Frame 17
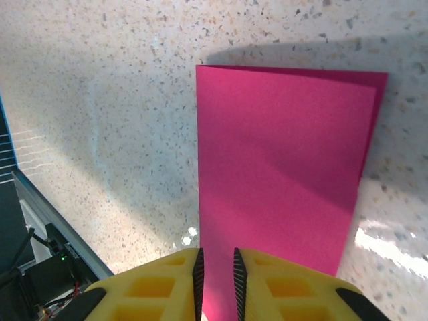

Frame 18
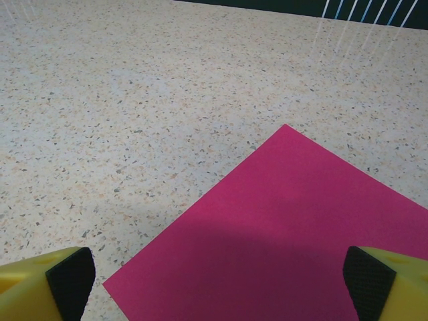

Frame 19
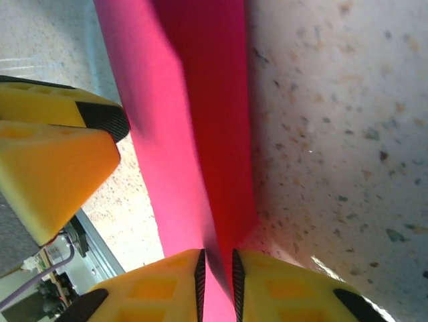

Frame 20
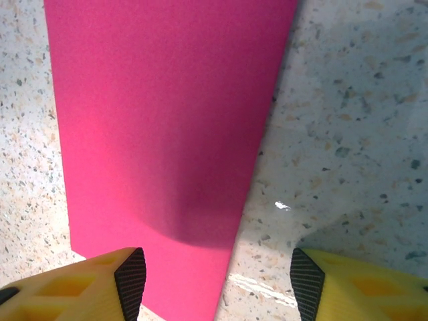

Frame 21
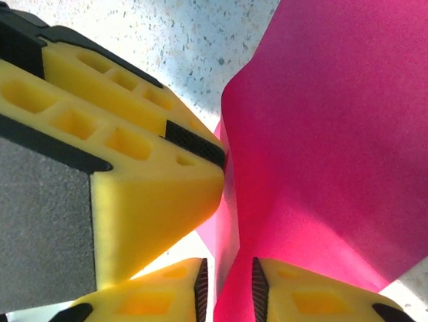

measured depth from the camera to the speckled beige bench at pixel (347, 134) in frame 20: 7.3 cm
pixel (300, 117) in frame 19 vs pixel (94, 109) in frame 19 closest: pixel (300, 117) in frame 19
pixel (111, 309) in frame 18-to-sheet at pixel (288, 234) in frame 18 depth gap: 3.0 cm
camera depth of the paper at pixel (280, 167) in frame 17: 12.4 cm
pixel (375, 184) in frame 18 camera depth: 20.5 cm
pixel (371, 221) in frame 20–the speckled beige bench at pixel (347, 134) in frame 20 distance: 2.8 cm
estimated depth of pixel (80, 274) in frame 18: 8.5 cm
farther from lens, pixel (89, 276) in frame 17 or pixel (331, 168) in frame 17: pixel (89, 276) in frame 17
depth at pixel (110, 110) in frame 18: 24.8 cm
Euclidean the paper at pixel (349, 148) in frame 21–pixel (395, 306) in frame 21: 5.5 cm
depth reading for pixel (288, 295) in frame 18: 15.4 cm
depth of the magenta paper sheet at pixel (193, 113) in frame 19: 7.5 cm
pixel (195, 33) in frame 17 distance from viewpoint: 14.7 cm
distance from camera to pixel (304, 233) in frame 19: 8.7 cm
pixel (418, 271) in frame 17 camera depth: 10.6 cm
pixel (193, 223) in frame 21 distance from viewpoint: 8.4 cm
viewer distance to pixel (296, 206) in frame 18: 19.1 cm
